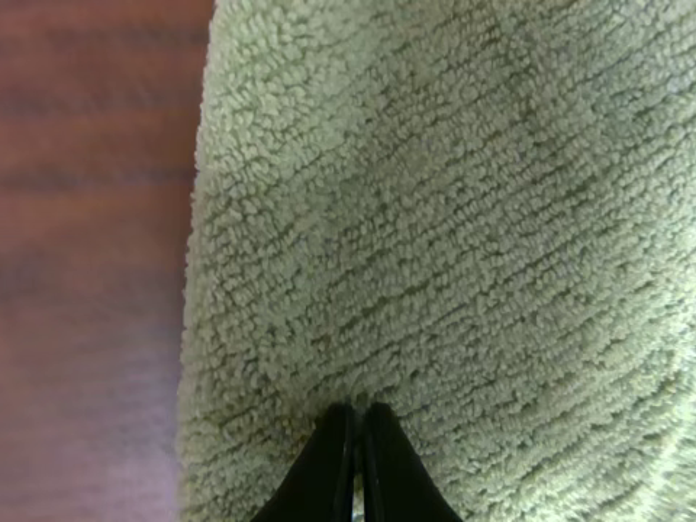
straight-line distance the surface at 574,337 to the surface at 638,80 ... 56 millimetres
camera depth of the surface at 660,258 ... 101 millimetres
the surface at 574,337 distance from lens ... 101 millimetres
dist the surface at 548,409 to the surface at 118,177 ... 102 millimetres
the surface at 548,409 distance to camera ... 102 millimetres
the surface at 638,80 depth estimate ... 98 millimetres
